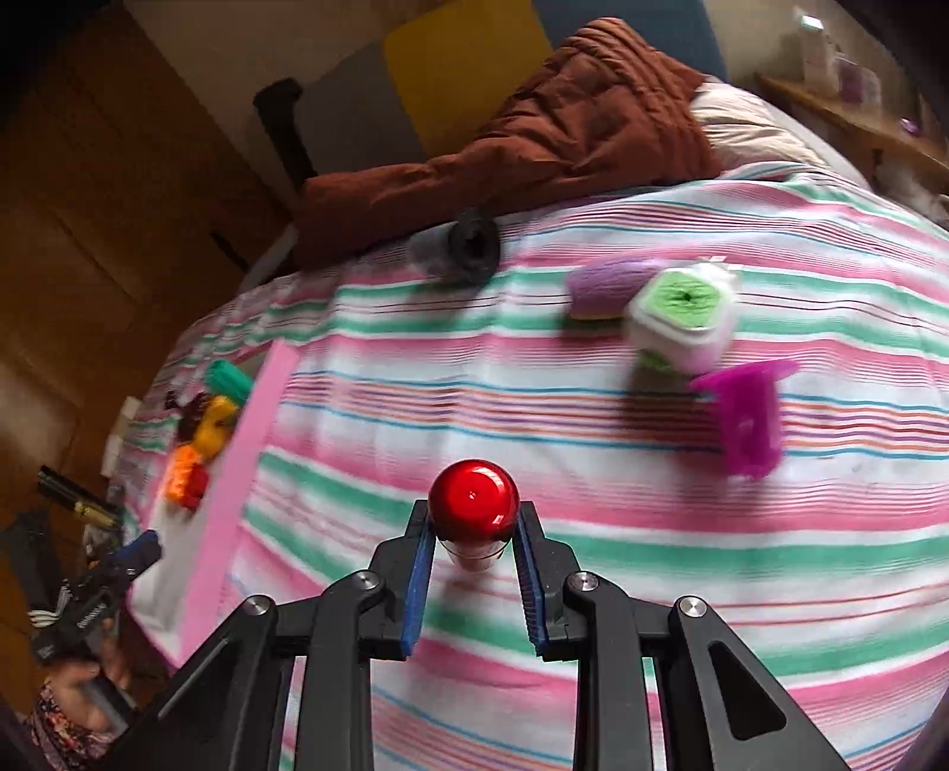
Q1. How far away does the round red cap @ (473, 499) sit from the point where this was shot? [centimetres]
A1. about 11 cm

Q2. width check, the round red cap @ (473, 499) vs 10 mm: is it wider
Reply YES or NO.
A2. YES

